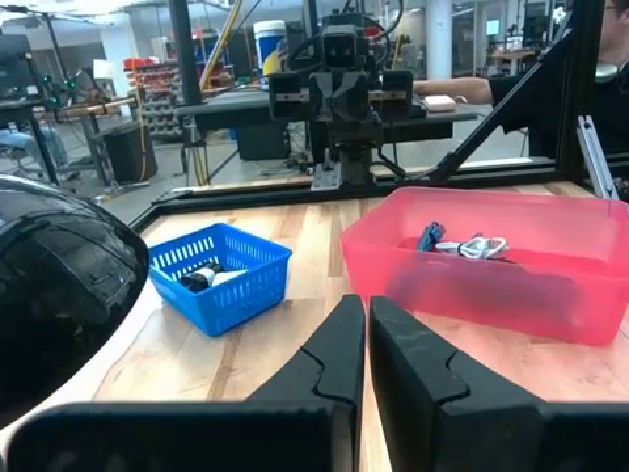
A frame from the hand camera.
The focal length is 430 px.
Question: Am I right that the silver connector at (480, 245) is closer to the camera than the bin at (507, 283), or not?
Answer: No.

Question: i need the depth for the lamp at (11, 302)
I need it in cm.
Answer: Around 17.1 cm.

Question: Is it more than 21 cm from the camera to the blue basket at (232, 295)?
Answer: Yes.

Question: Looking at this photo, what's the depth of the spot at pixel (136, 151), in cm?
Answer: Around 362.0 cm.

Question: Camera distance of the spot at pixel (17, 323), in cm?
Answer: Around 17.1 cm.

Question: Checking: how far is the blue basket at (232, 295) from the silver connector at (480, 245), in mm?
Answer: Around 288 mm.

